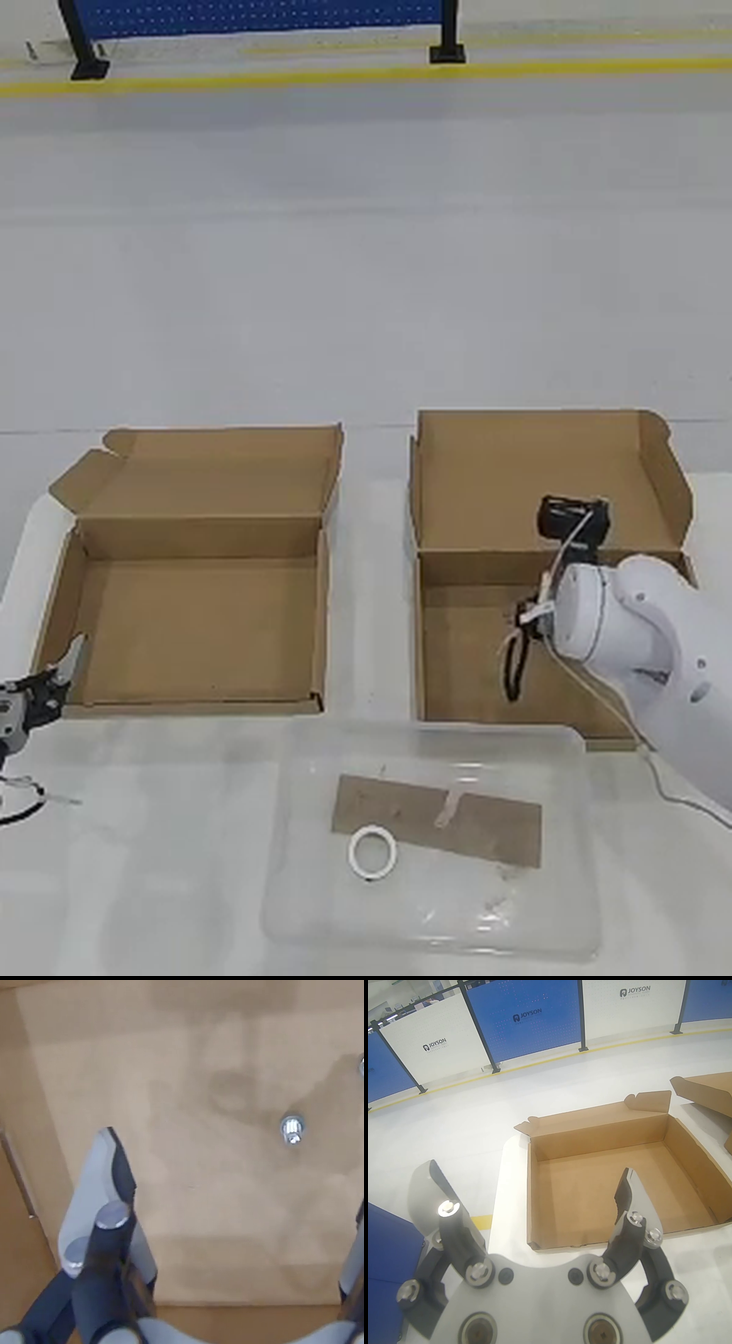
closest to cam between the spot at pixel (279, 1179) and the spot at pixel (175, 1340)?
The spot at pixel (175, 1340)
closest to cam between the spot at pixel (294, 1021) and the spot at pixel (53, 981)?
The spot at pixel (294, 1021)
closest to cam between the spot at pixel (255, 1078) and the spot at pixel (268, 1323)?
The spot at pixel (255, 1078)
How far into the scene is the spot at pixel (270, 1028), counting from the camera? A rough figure will do.
15 cm
Kindly provide the distance between the spot at pixel (175, 1340) and the spot at pixel (53, 981). A rough figure will do.
17 cm
The spot at pixel (294, 1021) and the spot at pixel (255, 1078): distance? A rough figure will do.
3 cm
